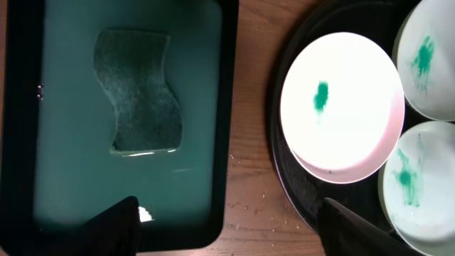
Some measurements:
### What is the 3D position of the green sponge relative to the camera, given as x, y, z in m with axes x right, y down, z forward?
(-0.098, -0.078, 0.230)

